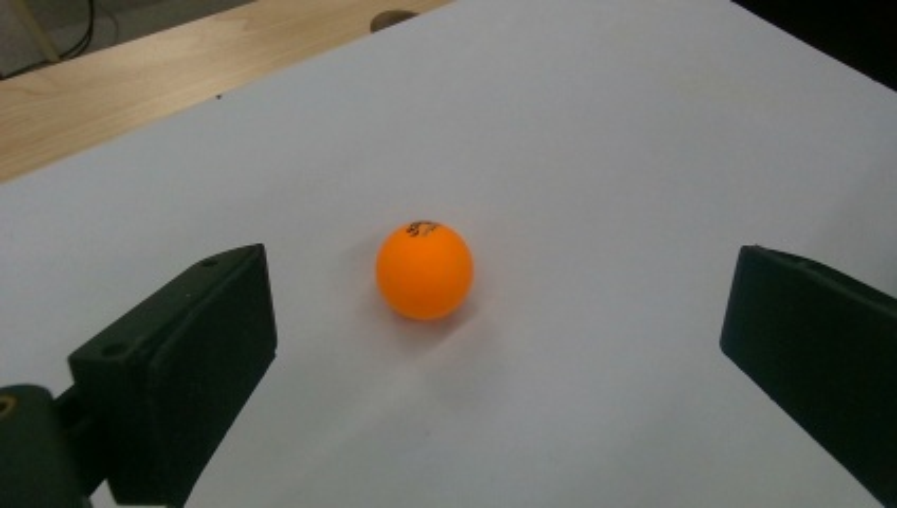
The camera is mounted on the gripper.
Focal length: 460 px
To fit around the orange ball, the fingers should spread 0.039 meters.
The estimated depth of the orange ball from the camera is 0.176 meters.
